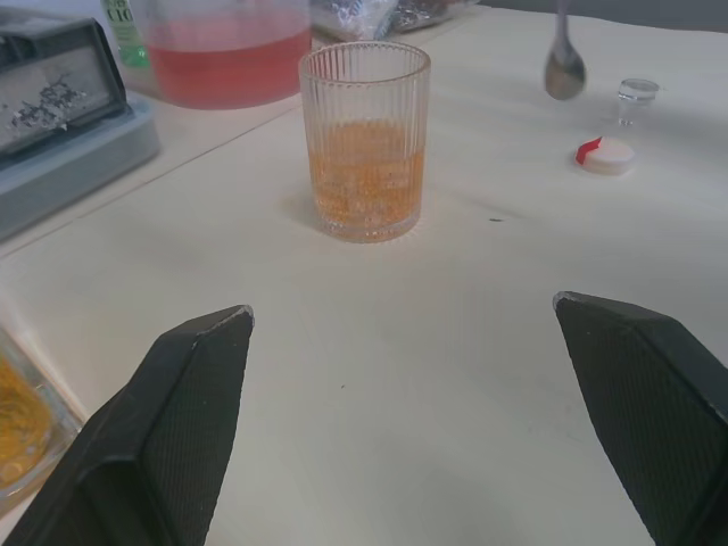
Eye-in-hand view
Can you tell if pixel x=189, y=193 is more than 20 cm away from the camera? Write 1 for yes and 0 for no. 1
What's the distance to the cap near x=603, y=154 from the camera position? 32 cm
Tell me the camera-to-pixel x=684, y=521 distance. 6 cm
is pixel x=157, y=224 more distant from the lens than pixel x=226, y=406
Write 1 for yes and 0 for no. 1
